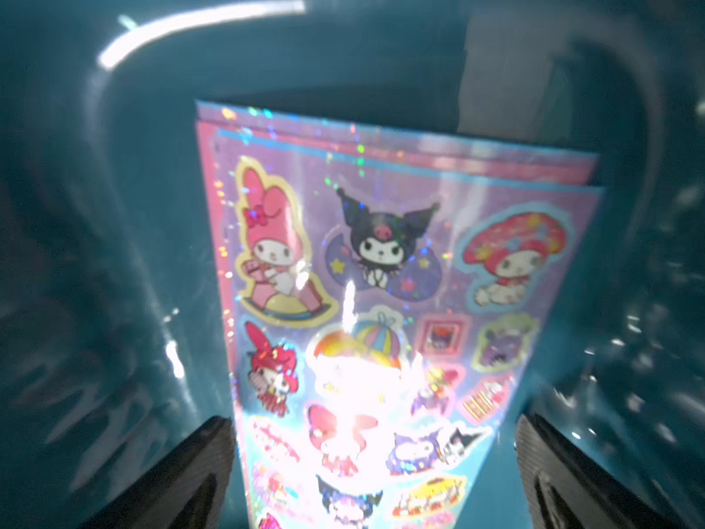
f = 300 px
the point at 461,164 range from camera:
6.2 centimetres.
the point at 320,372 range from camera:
8.7 centimetres.
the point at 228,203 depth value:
7.0 centimetres.
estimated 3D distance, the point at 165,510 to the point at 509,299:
9.7 centimetres.
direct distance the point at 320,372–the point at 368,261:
3.6 centimetres.
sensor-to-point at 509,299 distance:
7.5 centimetres.
